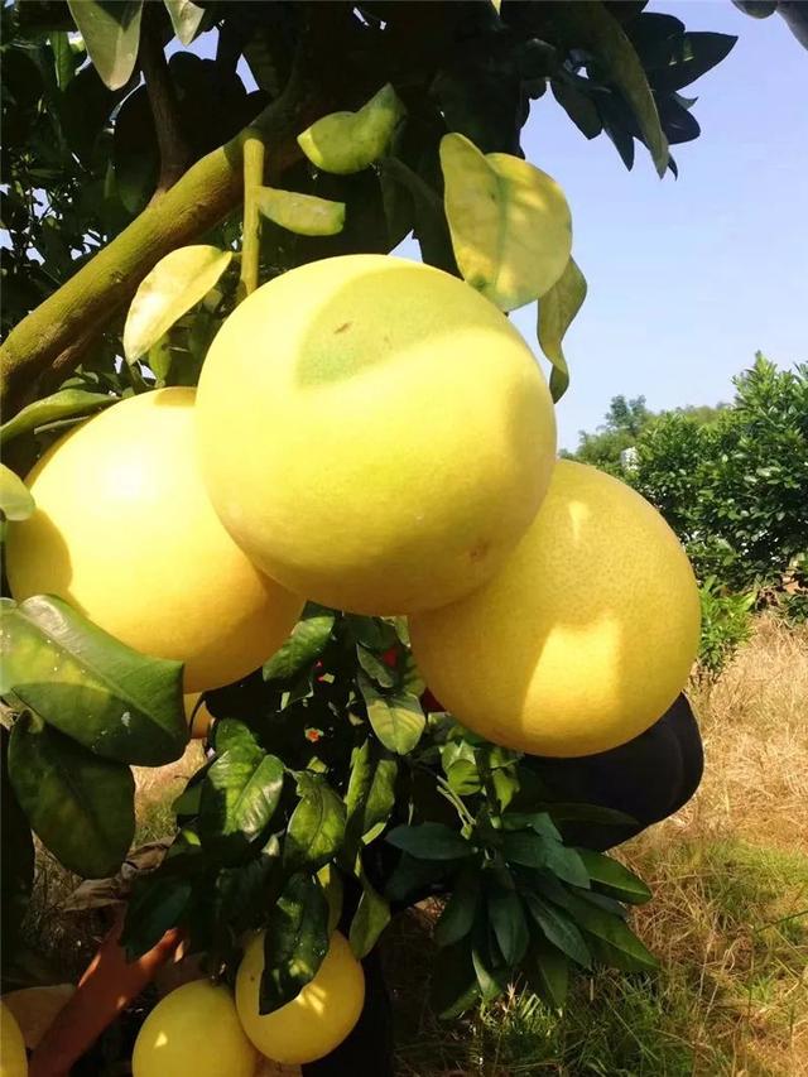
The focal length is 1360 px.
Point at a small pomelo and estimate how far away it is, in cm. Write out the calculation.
Position in the image: (374, 432)
Edge pixels: (248, 298), (498, 566)
Size in pixels = sqrt((498 - 248)^2 + (566 - 298)^2) = 367 px
Real size ≈ 15.3 cm
Depth = focal length * real size / size in pixels = 1360 * 15.3 / 367 = 56.7 cm
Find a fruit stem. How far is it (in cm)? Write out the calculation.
Position in the image: (251, 214)
Edge pixels: (244, 298), (254, 133)
Size in pixels = sqrt((254 - 244)^2 + (298 - 133)^2) = 165 px
Real size ≈ 7.8 cm
Depth = focal length * real size / size in pixels = 1360 * 7.8 / 165 = 64.3 cm
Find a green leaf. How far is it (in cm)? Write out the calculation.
Position in the image: (504, 222)
Edge pixels: (461, 135), (539, 296)
Size in pixels = sqrt((539 - 461)^2 + (296 - 135)^2) = 179 px
Real size ≈ 8.2 cm
Depth = focal length * real size / size in pixels = 1360 * 8.2 / 179 = 62.3 cm
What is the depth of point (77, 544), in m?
0.616
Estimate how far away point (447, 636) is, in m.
0.661
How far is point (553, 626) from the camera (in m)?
0.655
